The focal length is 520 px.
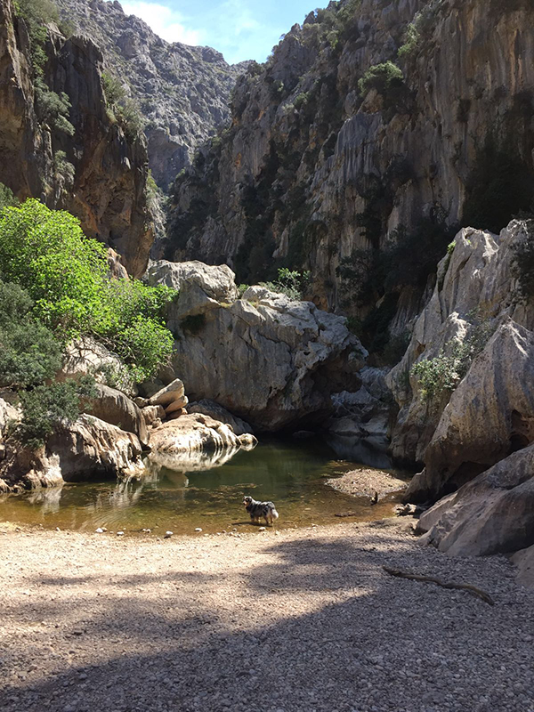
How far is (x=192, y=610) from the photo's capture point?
5434mm

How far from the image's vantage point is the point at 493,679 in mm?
3854

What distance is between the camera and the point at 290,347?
93.9 feet

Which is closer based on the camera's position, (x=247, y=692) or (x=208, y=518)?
(x=247, y=692)

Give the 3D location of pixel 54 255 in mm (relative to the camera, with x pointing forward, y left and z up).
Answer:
(17203, 6996, 3300)

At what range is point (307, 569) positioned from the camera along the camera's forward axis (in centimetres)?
705

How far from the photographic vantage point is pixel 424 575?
21.0ft

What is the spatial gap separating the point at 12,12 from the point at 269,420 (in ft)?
76.7

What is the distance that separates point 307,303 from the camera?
101 feet

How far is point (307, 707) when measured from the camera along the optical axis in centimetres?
357

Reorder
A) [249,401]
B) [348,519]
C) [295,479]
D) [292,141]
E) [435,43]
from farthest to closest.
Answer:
[292,141]
[435,43]
[249,401]
[295,479]
[348,519]

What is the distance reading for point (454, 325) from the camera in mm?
15945

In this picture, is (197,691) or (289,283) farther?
(289,283)

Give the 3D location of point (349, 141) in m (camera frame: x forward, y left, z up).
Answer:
(47.47, -7.49, 19.47)

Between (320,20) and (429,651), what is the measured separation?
90476 mm

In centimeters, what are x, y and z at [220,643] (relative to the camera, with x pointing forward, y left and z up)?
(461, 41, -253)

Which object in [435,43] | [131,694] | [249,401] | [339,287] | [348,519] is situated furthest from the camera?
[339,287]

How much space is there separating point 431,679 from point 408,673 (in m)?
0.17

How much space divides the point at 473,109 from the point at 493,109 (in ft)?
7.09

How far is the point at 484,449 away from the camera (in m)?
10.4

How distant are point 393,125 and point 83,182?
26633 millimetres

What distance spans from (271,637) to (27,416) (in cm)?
1046

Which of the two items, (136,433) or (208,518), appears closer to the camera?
(208,518)
